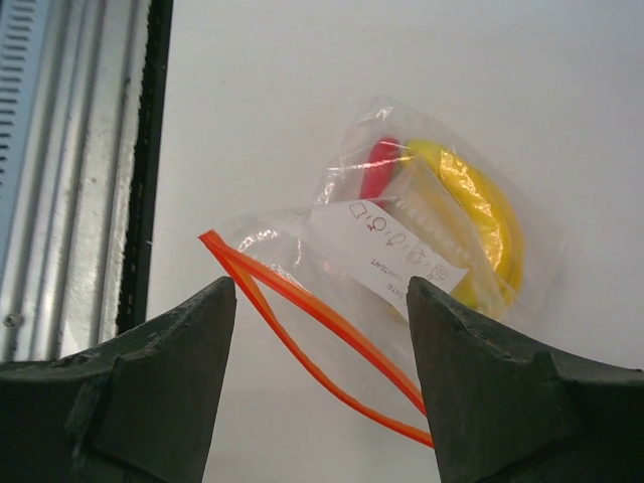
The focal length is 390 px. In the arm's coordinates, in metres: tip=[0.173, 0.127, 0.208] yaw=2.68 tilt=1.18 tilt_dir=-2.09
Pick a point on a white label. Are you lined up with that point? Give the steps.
White label: at (354, 233)
Where the gripper would land, going straight down: (299, 310)
Offset right in the picture ~ 0.037 m
Offset up in the picture ~ 0.053 m
Picture right, in the arm's axes = (cos(yaw), sin(yaw)) = (cos(2.68), sin(2.68)) = (-0.895, 0.445)
Picture up, in the arm's axes = (-sin(yaw), cos(yaw)) = (-0.445, -0.895)
Move = offset right * picture right + offset up * picture up = 0.037 * (-0.895, 0.445) + 0.053 * (-0.445, -0.895) = (-0.057, -0.031) m
Goal = tip + move = (0.173, 0.127) + (-0.057, -0.031) = (0.116, 0.096) m
Distance to move = sqrt((-0.057)**2 + (-0.031)**2) = 0.065 m
Lined up (within 0.02 m)? 0.065 >= 0.02, so no
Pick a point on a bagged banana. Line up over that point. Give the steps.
Bagged banana: at (410, 203)
Where the gripper would land, going straight down: (299, 310)
Offset right in the picture ~ 0.081 m
Offset up in the picture ~ 0.080 m
Picture right, in the arm's axes = (cos(yaw), sin(yaw)) = (cos(2.68), sin(2.68)) = (-0.895, 0.445)
Picture up, in the arm's axes = (-sin(yaw), cos(yaw)) = (-0.445, -0.895)
Move = offset right * picture right + offset up * picture up = 0.081 * (-0.895, 0.445) + 0.080 * (-0.445, -0.895) = (-0.108, -0.036) m
Goal = tip + move = (0.173, 0.127) + (-0.108, -0.036) = (0.065, 0.091) m
Distance to move = sqrt((-0.108)**2 + (-0.036)**2) = 0.114 m
Lined up already (within 0.02 m)? 0.114 >= 0.02, so no
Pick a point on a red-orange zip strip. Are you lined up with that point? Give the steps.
Red-orange zip strip: at (245, 269)
Where the gripper would land, going straight down: (299, 310)
Offset right in the picture ~ -0.034 m
Offset up in the picture ~ 0.026 m
Picture right, in the arm's axes = (cos(yaw), sin(yaw)) = (cos(2.68), sin(2.68)) = (-0.895, 0.445)
Picture up, in the arm's axes = (-sin(yaw), cos(yaw)) = (-0.445, -0.895)
Move = offset right * picture right + offset up * picture up = -0.034 * (-0.895, 0.445) + 0.026 * (-0.445, -0.895) = (0.019, -0.038) m
Goal = tip + move = (0.173, 0.127) + (0.019, -0.038) = (0.192, 0.089) m
Distance to move = sqrt(0.019**2 + (-0.038)**2) = 0.042 m
Lined up (within 0.02 m)? 0.042 >= 0.02, so no
